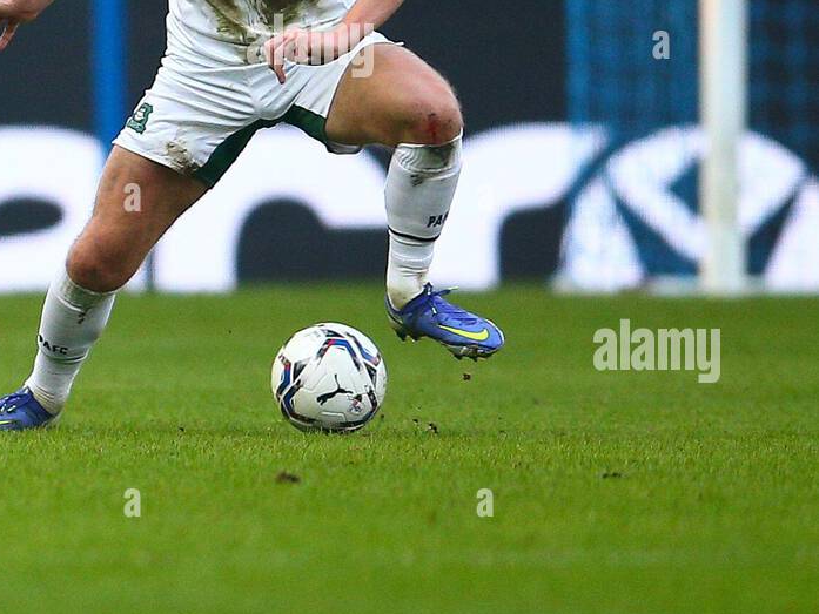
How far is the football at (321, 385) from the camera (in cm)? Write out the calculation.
Endpoints: (270, 378), (387, 378)
Real span ≈ 26.8 cm
Span in pixels = 387 − 270 = 117 px
Focal length ≈ 2620 px
Distance = focal length × real span ÷ span in pixels = 2620 × 26.8 ÷ 117 = 600.1 cm
